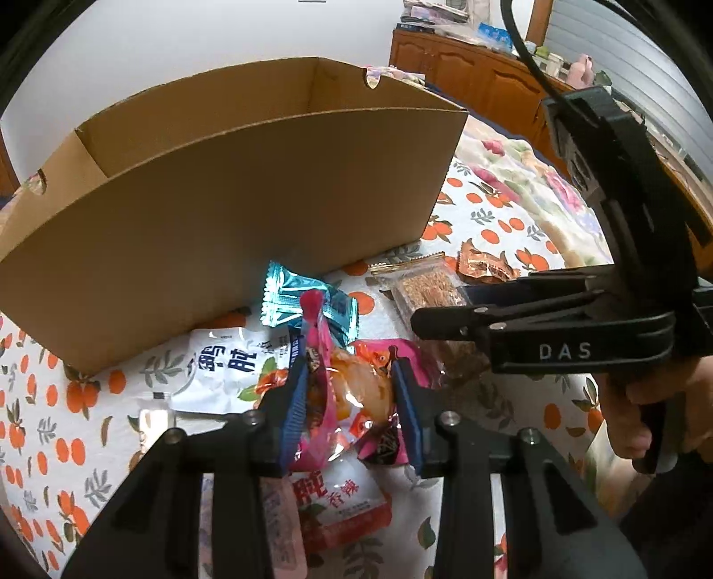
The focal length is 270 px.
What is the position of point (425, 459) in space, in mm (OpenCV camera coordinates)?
(19, 43, 61)

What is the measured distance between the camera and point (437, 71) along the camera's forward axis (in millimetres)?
1148

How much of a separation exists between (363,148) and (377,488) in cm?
17.7

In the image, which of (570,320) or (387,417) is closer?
(570,320)

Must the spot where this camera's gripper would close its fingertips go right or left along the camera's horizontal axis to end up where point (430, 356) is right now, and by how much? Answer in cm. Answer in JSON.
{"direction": "right", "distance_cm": 4.7}

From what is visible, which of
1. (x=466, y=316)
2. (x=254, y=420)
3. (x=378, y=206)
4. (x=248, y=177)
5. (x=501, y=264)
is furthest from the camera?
(x=501, y=264)

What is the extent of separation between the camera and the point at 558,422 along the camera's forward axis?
152 millimetres

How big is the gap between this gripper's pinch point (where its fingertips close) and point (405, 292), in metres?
0.07

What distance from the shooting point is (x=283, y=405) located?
0.08 metres

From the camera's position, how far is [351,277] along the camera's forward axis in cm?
20.6

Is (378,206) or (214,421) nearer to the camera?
(214,421)

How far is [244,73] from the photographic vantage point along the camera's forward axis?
0.698 feet

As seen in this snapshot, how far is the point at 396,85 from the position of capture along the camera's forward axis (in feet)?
0.56

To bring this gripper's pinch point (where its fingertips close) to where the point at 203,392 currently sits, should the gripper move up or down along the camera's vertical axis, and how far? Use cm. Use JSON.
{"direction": "down", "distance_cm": 1.9}

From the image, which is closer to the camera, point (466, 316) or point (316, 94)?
point (466, 316)

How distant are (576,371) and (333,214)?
143 millimetres

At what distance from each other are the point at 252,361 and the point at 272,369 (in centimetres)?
1.2

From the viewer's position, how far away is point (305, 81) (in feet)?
0.84

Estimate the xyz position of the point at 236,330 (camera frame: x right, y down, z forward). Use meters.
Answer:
(-0.074, 0.022, 0.162)

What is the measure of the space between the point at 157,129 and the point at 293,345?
0.943ft

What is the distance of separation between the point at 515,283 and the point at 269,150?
6.52 inches

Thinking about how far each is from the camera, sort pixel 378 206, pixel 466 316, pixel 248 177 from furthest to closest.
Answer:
1. pixel 378 206
2. pixel 466 316
3. pixel 248 177

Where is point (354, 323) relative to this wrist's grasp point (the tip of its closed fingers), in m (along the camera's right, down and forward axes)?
(0.000, -0.017, 0.047)

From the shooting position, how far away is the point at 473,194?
0.981 ft

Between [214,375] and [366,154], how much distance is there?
0.14 m

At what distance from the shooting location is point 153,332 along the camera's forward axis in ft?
0.47

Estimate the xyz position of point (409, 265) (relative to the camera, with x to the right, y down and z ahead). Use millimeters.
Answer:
(40, -22, 196)
